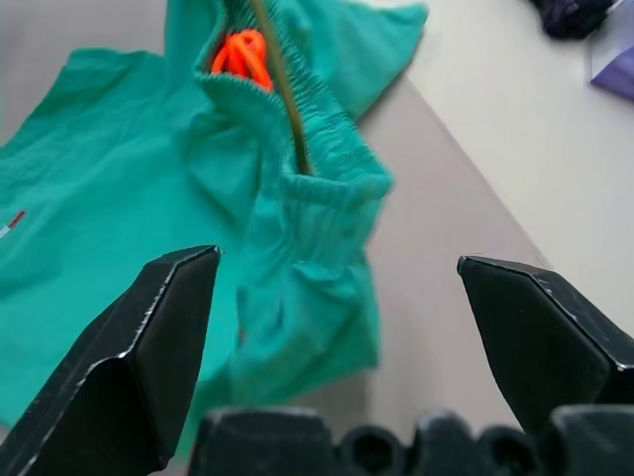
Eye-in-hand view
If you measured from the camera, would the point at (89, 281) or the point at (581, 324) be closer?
point at (581, 324)
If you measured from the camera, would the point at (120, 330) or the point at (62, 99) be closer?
point at (120, 330)
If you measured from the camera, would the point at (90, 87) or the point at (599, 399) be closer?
point at (599, 399)
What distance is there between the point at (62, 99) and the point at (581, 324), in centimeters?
33.7
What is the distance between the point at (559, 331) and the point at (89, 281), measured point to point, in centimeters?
24.4
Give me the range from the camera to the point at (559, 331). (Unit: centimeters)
6.6
